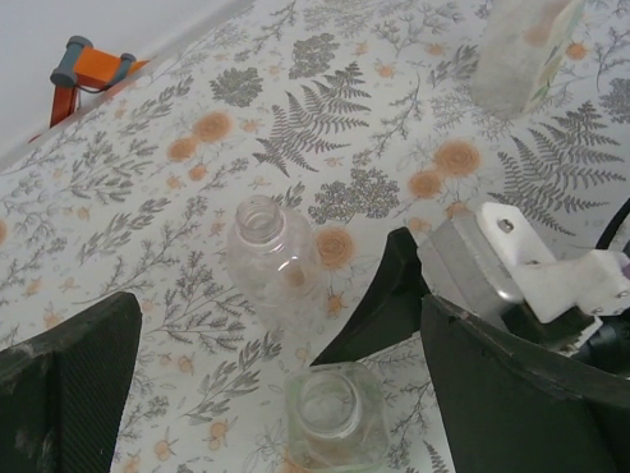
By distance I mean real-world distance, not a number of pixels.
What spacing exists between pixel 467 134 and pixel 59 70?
0.455 meters

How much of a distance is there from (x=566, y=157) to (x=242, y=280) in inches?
12.73

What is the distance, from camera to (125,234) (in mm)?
484

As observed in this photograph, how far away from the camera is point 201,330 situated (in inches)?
16.96

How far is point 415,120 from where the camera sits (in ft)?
1.659

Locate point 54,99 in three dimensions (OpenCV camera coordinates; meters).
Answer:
(-0.312, -0.165, 0.573)

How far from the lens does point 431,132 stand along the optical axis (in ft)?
1.632

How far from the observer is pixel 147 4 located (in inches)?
22.65

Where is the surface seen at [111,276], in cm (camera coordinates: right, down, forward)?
(-19.5, 3.9, 46.4)

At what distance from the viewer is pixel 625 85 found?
496 mm

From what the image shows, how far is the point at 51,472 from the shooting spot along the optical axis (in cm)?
9.0

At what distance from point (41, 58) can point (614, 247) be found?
595mm

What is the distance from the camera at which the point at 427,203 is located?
46.3 centimetres

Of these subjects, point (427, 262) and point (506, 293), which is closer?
point (506, 293)

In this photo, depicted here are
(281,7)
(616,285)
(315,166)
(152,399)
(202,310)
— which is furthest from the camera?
(281,7)

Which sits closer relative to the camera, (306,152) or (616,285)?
(616,285)

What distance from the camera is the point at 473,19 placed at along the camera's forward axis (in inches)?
21.93

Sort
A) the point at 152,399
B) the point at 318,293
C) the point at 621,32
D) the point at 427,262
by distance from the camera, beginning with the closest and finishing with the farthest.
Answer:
the point at 427,262, the point at 318,293, the point at 152,399, the point at 621,32

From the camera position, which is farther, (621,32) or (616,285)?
(621,32)

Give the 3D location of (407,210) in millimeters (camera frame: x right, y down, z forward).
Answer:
(82, -24, 462)

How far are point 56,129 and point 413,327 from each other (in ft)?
1.605

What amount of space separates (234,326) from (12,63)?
38.0 cm

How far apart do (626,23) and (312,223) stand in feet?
1.251
